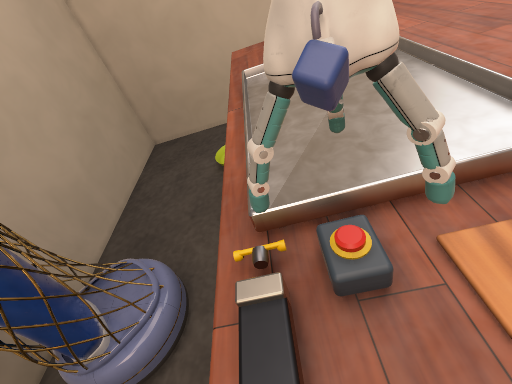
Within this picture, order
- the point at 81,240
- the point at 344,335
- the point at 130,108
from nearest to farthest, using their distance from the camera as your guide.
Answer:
the point at 344,335 → the point at 81,240 → the point at 130,108

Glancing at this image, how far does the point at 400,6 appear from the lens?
1228mm

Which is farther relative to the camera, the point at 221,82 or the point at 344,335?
the point at 221,82

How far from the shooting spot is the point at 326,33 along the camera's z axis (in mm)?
141

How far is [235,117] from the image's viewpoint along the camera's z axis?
2.698 feet

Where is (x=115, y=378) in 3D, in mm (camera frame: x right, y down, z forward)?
(-531, 705, 980)

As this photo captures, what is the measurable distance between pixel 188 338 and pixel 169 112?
2.22 meters

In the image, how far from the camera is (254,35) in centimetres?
229.8

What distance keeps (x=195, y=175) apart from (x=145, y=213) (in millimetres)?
496

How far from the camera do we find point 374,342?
0.28 m

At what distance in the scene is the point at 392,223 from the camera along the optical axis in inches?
14.81

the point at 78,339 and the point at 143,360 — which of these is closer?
the point at 78,339

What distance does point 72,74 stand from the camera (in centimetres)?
194.7

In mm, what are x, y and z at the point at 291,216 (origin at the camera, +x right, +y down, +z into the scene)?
(57, 39, 414)

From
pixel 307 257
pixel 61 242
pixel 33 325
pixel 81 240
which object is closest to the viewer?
pixel 307 257

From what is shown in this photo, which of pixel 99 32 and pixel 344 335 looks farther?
pixel 99 32

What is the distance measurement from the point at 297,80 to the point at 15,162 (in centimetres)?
180.8

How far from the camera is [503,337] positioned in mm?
249

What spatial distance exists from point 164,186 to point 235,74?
1321 millimetres

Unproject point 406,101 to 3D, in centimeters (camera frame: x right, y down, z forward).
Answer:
(9.4, -5.6, 16.1)

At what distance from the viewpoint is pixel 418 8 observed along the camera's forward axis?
112.1cm

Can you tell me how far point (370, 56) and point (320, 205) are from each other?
27.2cm

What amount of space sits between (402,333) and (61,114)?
2.19m
